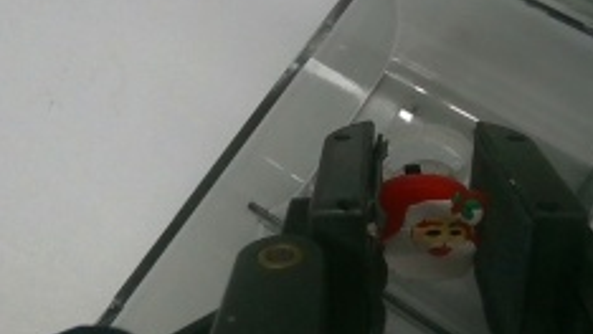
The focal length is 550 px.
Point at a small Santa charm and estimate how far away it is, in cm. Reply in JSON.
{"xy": [432, 206], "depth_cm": 9.0}
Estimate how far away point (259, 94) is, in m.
0.154
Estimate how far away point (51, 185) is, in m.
0.148
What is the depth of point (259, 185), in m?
0.144
